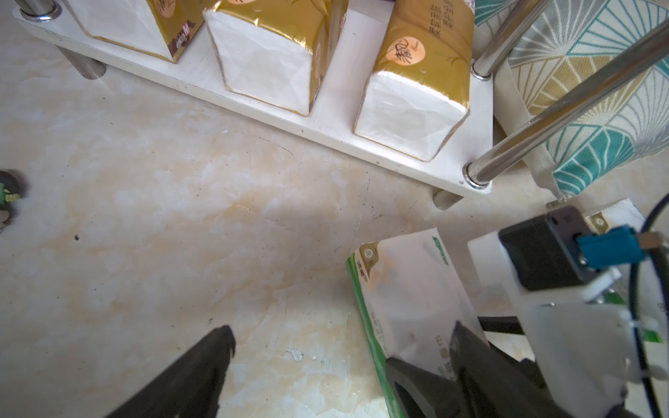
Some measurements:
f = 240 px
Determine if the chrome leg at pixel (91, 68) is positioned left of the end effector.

yes

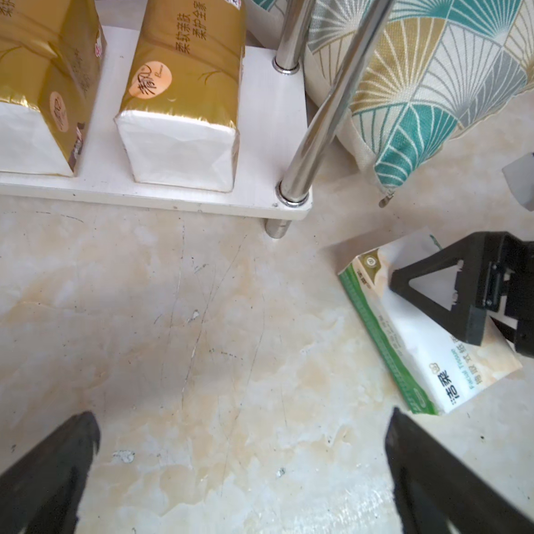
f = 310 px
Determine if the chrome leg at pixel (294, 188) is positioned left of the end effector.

no

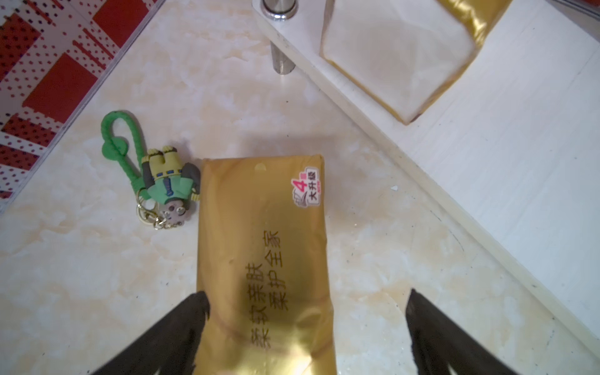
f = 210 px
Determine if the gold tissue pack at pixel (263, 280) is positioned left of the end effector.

yes

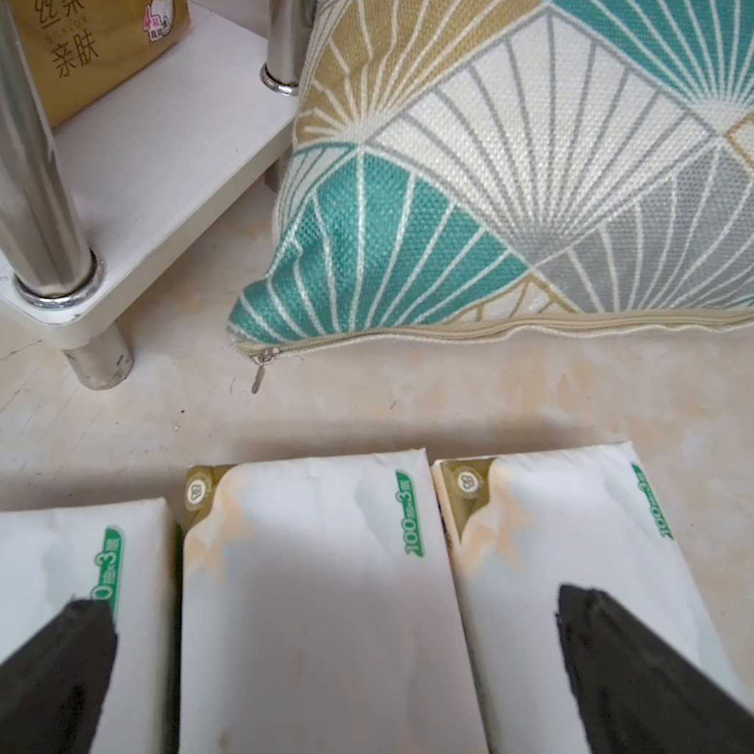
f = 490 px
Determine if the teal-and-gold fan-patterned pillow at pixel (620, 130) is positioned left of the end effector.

no

